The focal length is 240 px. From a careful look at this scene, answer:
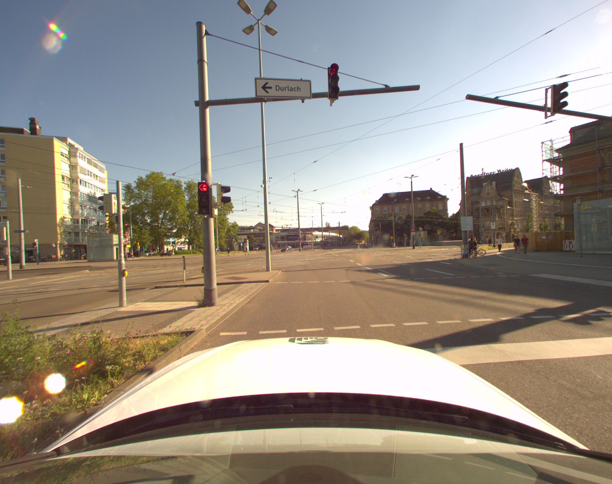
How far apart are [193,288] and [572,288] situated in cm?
1332

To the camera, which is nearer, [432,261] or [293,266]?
[293,266]

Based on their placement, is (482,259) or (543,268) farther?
(482,259)

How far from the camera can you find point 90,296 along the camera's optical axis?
8482 mm

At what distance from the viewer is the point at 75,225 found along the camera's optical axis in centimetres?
4960

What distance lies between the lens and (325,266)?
680 inches

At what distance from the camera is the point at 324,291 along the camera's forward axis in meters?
8.12

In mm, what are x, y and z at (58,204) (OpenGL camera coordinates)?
(-46708, 7018, -45692)

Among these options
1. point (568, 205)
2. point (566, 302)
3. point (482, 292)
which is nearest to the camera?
point (566, 302)

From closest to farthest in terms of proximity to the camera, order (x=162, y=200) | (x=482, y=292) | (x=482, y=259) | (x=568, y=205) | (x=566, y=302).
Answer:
(x=566, y=302), (x=482, y=292), (x=482, y=259), (x=568, y=205), (x=162, y=200)

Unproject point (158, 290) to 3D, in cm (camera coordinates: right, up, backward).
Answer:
(-575, -185, -942)

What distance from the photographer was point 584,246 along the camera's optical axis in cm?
1973

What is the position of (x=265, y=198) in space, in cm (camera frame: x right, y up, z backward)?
(-231, 242, -1380)

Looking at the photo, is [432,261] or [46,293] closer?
[46,293]

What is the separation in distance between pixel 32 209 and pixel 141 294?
56.8m

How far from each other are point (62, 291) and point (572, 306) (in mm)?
16733

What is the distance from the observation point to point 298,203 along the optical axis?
2179 inches

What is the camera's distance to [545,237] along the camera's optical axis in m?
25.4

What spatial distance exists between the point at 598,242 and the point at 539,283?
1696cm

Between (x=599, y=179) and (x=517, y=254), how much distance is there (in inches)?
489

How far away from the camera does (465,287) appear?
8.59 metres

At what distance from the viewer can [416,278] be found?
11049 mm

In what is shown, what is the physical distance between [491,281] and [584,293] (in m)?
2.73
